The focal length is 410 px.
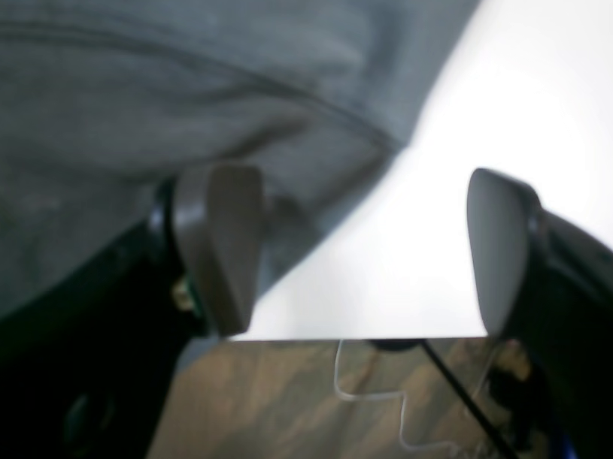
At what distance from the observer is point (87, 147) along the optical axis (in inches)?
4.90

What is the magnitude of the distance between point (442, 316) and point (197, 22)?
0.446 ft

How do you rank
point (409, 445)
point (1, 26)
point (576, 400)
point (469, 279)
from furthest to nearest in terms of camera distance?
1. point (409, 445)
2. point (469, 279)
3. point (1, 26)
4. point (576, 400)

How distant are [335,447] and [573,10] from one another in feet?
4.125

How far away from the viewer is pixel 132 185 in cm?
12.9

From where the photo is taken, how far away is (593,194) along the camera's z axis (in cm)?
16.0

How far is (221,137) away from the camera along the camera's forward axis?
0.129 m

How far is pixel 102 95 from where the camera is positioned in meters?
0.121

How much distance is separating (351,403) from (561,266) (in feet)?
3.858

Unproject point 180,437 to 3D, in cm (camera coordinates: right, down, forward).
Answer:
(-30.3, 51.1, 106.5)

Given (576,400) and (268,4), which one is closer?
(576,400)

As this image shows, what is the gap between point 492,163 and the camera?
5.83 inches

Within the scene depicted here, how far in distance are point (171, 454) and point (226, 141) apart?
115.3cm

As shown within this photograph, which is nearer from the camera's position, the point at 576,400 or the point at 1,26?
the point at 576,400

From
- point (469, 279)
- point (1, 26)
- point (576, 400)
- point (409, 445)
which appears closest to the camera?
point (576, 400)

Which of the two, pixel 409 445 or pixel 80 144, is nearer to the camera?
pixel 80 144

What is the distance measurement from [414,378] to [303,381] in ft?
1.080

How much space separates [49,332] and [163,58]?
0.084 meters

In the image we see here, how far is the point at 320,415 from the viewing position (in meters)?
1.130

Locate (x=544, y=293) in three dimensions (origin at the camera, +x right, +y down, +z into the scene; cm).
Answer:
(4.5, 1.2, 7.2)

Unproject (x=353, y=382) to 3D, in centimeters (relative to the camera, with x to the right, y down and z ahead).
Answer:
(13.0, 41.7, 111.7)

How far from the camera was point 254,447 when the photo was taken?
3.683 feet

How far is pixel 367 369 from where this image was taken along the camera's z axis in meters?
1.115
